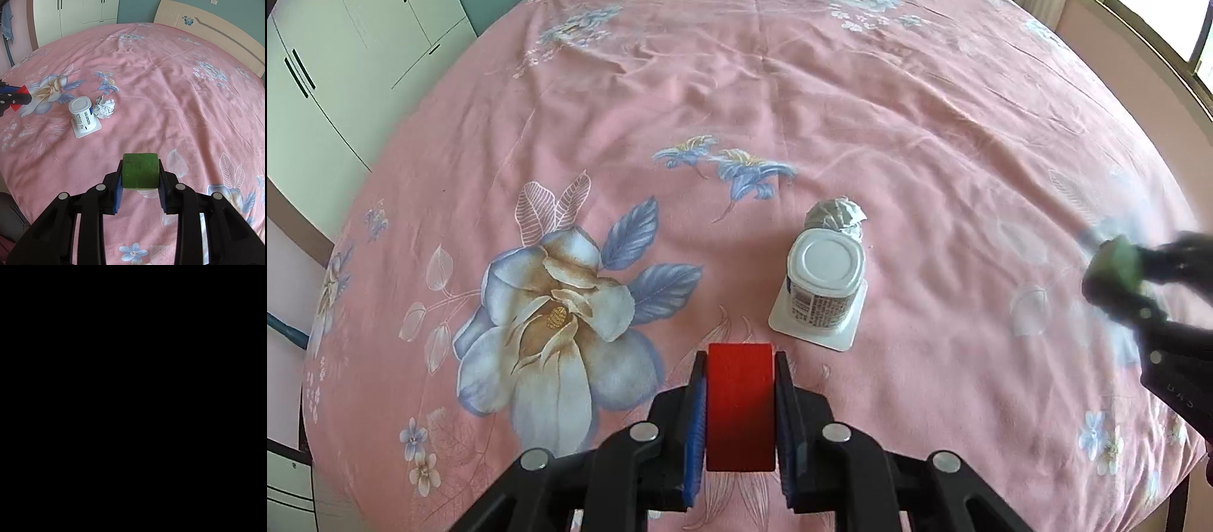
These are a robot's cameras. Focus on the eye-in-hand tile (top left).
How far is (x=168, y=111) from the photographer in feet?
1.039

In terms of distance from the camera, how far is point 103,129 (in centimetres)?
27.1

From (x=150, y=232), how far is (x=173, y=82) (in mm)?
434

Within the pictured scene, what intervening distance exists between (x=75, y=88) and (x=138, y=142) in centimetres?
25.1

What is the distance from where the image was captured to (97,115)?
0.878 feet

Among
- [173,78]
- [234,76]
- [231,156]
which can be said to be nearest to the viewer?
[231,156]

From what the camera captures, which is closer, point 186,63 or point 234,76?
point 186,63

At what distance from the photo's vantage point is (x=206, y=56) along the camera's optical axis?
70.0 centimetres

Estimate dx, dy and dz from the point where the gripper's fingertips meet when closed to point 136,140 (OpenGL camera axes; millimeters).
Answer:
(-1, 21, -135)

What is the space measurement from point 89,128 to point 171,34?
1.307 metres

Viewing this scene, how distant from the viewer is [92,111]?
24.6 centimetres

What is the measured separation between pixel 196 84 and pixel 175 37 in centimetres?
83.9

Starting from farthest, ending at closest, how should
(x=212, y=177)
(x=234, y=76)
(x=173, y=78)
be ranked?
(x=234, y=76), (x=173, y=78), (x=212, y=177)

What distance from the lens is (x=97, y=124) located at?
10.74 inches

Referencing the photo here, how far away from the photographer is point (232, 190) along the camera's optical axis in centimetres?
19.9

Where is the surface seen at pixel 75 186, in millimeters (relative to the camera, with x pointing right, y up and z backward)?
(-105, -98, -196)

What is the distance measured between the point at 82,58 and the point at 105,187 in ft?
1.810

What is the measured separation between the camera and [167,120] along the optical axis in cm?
30.0

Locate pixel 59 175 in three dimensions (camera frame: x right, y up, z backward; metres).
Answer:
(-0.141, -0.081, -0.201)

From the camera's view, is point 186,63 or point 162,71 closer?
point 162,71

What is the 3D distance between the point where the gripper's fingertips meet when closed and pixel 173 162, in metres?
0.134

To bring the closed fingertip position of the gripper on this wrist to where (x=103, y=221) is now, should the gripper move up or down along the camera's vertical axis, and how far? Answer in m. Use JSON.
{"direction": "down", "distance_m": 0.110}

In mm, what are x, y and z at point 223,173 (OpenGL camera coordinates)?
(211, -98, -225)

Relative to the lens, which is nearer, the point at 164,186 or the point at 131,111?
the point at 164,186

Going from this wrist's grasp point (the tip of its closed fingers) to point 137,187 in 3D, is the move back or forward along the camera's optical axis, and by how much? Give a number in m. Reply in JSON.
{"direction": "back", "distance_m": 0.039}

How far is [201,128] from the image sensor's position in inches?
11.64

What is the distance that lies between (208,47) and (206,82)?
100.6cm
